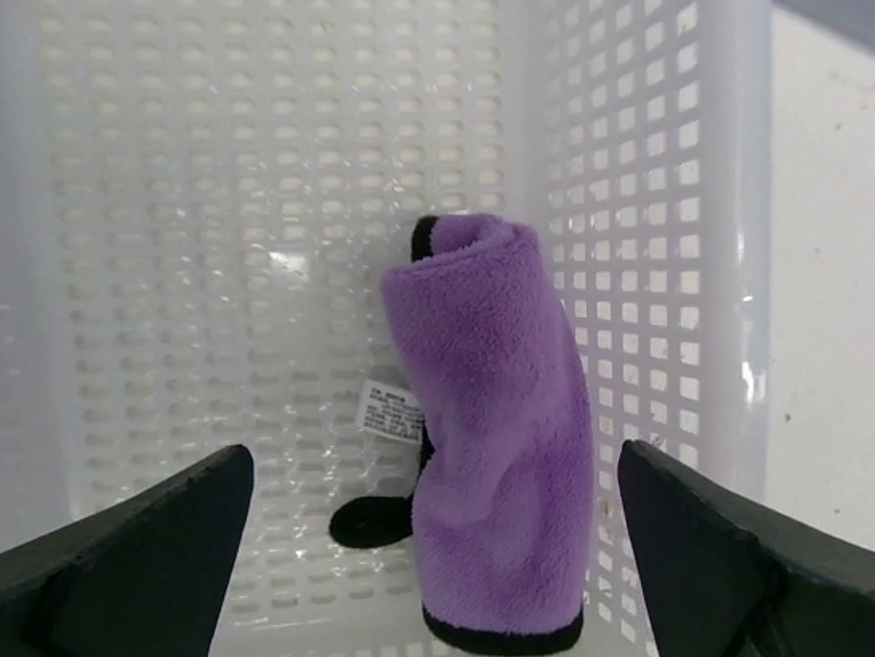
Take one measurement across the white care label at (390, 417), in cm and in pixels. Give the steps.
True size ≈ 2.0 cm
Edges: (386, 435), (399, 388)
Size in pixels = √((399 − 386)² + (435 − 388)²) = 49 px
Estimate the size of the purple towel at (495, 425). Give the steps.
True size ≈ 15.3 cm
Edges: (469, 216), (524, 654)
Size in pixels = √((524 − 469)² + (654 − 216)²) = 441 px
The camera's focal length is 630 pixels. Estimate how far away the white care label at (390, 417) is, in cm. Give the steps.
Distance from the camera = focal length × true size / size in pixels = 630 × 2.0 / 49 = 25.7 cm
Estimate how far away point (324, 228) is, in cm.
24.2
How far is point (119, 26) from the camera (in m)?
0.222
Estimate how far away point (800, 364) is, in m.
0.289
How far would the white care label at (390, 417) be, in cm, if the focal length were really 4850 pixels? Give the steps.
Distance from the camera = focal length × true size / size in pixels = 4850 × 2.0 / 49 = 198.0 cm
